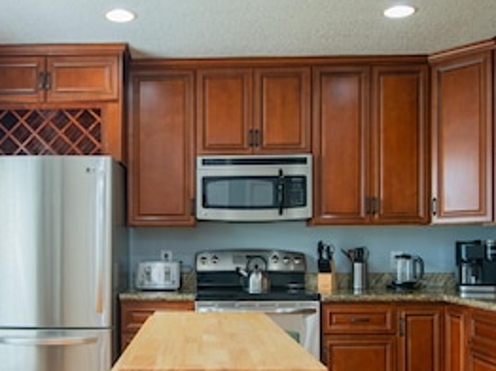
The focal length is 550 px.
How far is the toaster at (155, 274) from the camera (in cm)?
376.0
